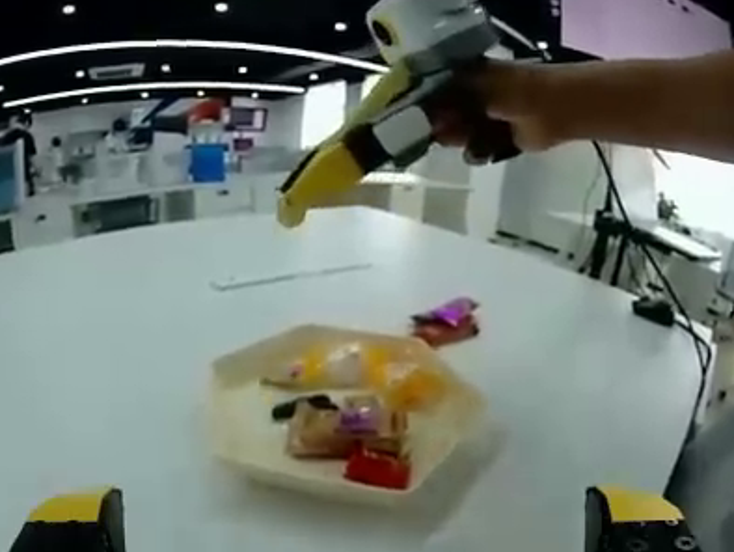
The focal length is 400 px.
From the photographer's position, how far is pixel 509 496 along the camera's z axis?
0.737 ft

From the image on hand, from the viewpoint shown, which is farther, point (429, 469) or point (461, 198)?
point (461, 198)

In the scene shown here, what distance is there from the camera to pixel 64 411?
0.824 feet

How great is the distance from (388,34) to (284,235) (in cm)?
70.5

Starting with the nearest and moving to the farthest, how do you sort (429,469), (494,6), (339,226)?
(429,469) < (339,226) < (494,6)

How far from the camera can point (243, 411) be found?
0.285 m

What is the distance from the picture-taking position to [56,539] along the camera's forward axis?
0.055 metres

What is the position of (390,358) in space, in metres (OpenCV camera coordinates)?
(0.021, 0.074, 0.348)

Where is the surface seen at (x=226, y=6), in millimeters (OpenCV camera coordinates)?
(-1490, -3060, 3431)

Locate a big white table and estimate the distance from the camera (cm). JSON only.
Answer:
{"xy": [19, 375], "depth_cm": 28.0}

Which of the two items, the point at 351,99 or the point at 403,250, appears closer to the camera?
the point at 403,250

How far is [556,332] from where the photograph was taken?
0.503 m

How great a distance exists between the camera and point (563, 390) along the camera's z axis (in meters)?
0.360

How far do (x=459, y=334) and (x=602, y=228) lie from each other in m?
0.686

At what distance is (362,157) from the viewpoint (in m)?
0.239

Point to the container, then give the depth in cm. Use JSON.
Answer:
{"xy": [239, 429], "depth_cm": 26.3}

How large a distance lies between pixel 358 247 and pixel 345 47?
218.69 inches

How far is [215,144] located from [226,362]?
7.950ft

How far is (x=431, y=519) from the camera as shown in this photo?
0.675 ft
